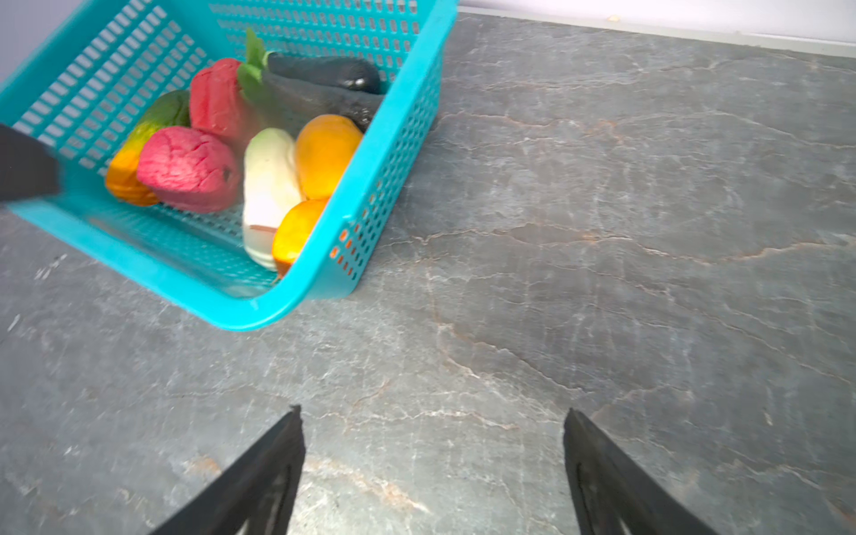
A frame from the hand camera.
How should I move, left or right, to get my gripper in line with the teal basket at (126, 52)?
=> The teal basket is positioned to the gripper's left.
How far are the gripper fingertips from the food at (188, 170)?
=> The food at (188, 170) is located 27.4 cm from the end effector's fingertips.
Compute the distance along the gripper's forward axis from the finger tips to the teal basket.
=> For the fingertips to be even with the teal basket, the arm must advance 25.1 cm.
